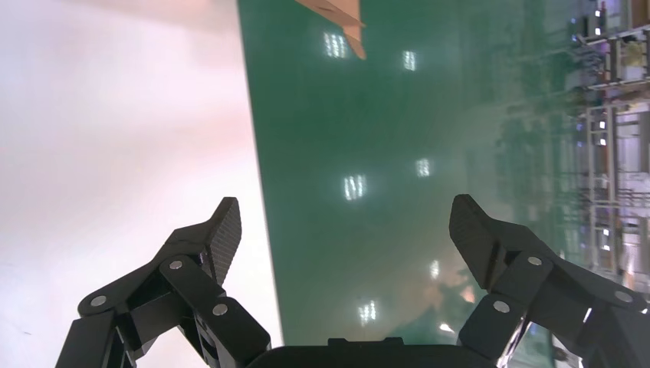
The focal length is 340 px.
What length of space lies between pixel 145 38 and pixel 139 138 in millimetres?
85

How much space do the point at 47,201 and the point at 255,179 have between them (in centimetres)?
17.2

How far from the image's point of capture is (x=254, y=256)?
354 mm

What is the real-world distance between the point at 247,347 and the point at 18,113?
10.25 inches

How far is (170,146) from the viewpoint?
0.293 metres

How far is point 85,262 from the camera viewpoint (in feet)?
0.821

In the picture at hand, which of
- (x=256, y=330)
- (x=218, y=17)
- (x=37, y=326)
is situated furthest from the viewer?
(x=218, y=17)

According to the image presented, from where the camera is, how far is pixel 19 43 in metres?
0.226

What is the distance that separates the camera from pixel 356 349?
0.225 feet

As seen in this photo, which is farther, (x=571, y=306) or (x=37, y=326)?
(x=37, y=326)

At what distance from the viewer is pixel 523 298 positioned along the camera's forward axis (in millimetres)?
83

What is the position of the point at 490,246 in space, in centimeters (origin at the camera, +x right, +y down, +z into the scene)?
(5.6, 2.0, 11.5)

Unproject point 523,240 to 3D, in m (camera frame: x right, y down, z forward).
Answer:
(0.066, 0.018, 0.111)

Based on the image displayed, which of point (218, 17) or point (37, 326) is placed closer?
point (37, 326)

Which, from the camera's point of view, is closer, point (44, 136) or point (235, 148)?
point (44, 136)

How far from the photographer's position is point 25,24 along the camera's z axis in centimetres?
22.8

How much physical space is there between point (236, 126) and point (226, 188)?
0.212ft

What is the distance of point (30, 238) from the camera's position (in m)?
0.229

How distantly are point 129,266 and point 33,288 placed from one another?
6.0cm

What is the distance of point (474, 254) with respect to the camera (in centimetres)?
12.7

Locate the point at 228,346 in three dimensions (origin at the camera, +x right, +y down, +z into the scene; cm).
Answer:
(-2.1, 3.4, 7.2)

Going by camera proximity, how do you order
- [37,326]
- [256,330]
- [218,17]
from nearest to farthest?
[256,330] < [37,326] < [218,17]

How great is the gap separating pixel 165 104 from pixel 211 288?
0.251m
